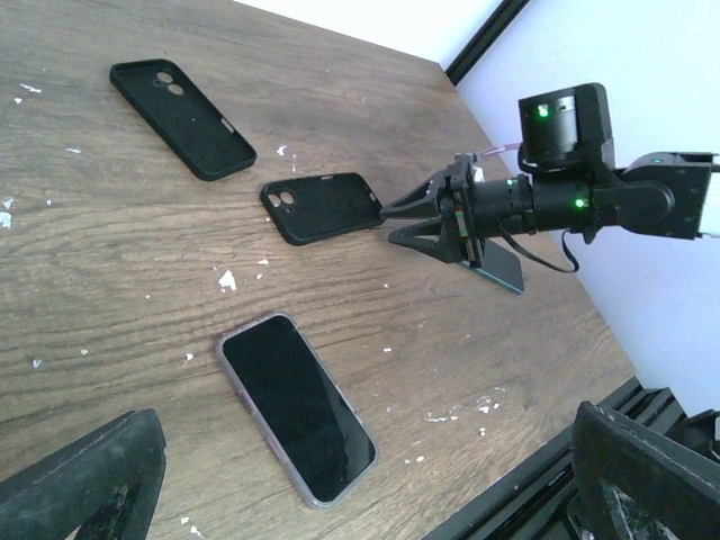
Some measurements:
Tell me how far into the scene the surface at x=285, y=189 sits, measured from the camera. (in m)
about 0.475 meters
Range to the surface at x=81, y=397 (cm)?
about 28.0 centimeters
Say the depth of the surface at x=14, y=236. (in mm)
about 307 millimeters
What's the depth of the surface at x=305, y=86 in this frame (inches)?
about 23.9 inches
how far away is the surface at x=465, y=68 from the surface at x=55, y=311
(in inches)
about 35.3 inches
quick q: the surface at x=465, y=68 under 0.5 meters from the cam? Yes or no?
no
